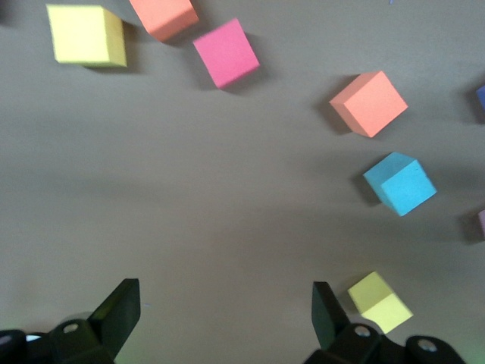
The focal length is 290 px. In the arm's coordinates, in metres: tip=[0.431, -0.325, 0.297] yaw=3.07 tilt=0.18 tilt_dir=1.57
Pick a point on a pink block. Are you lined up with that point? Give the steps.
Pink block: at (224, 49)
Spot straight below the gripper: (235, 173)
Gap right in the image ≈ -0.008 m
Gap up in the image ≈ 0.169 m
Image right, in the arm's axes = (cos(yaw), sin(yaw)) = (cos(3.07), sin(3.07)) = (-0.997, 0.072)
Image up, in the arm's axes = (-sin(yaw), cos(yaw)) = (-0.072, -0.997)
Move = gap right * image right + gap up * image up = -0.008 * (-0.997, 0.072) + 0.169 * (-0.072, -0.997) = (-0.004, -0.169) m
Goal = tip + move = (0.431, -0.325) + (-0.004, -0.169) = (0.427, -0.494) m
Distance to move = sqrt((-0.004)^2 + (-0.169)^2) = 0.169 m
Lined up (within 0.02 m)? 0.169 >= 0.02, so no
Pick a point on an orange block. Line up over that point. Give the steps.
Orange block: at (164, 18)
Spot straight below the gripper: (235, 173)
Gap right in the image ≈ -0.079 m
Gap up in the image ≈ 0.204 m
Image right, in the arm's axes = (cos(yaw), sin(yaw)) = (cos(3.07), sin(3.07)) = (-0.997, 0.072)
Image up, in the arm's axes = (-sin(yaw), cos(yaw)) = (-0.072, -0.997)
Move = gap right * image right + gap up * image up = -0.079 * (-0.997, 0.072) + 0.204 * (-0.072, -0.997) = (0.064, -0.209) m
Goal = tip + move = (0.431, -0.325) + (0.064, -0.209) = (0.495, -0.534) m
Distance to move = sqrt(0.064^2 + (-0.209)^2) = 0.219 m
Already lined up (within 0.02 m)? 0.219 >= 0.02, so no
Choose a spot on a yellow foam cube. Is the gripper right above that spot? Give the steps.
Yellow foam cube: at (88, 38)
Spot straight below the gripper: (235, 173)
Gap right in the image ≈ -0.171 m
Gap up in the image ≈ 0.184 m
Image right, in the arm's axes = (cos(yaw), sin(yaw)) = (cos(3.07), sin(3.07)) = (-0.997, 0.072)
Image up, in the arm's axes = (-sin(yaw), cos(yaw)) = (-0.072, -0.997)
Move = gap right * image right + gap up * image up = -0.171 * (-0.997, 0.072) + 0.184 * (-0.072, -0.997) = (0.157, -0.196) m
Goal = tip + move = (0.431, -0.325) + (0.157, -0.196) = (0.588, -0.521) m
Distance to move = sqrt(0.157^2 + (-0.196)^2) = 0.251 m
Lined up (within 0.02 m)? 0.251 >= 0.02, so no
